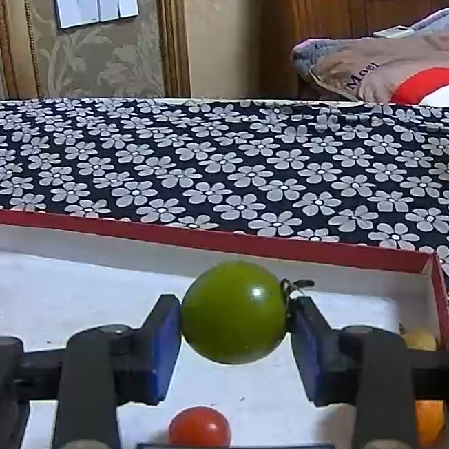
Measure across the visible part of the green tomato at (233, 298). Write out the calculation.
Real size: about 2.8 cm
Edges: (233, 260), (233, 363)
Size in the image = 363 - 260 = 103 px
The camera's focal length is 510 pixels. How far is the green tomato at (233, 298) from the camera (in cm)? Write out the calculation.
Depth = focal length * real size / size in the image = 510 * 2.8 / 103 = 13.9 cm
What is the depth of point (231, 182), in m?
0.453
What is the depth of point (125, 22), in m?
1.045
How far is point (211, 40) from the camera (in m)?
1.210
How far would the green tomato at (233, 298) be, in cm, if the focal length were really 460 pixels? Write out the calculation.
Depth = focal length * real size / size in the image = 460 * 2.8 / 103 = 12.5 cm
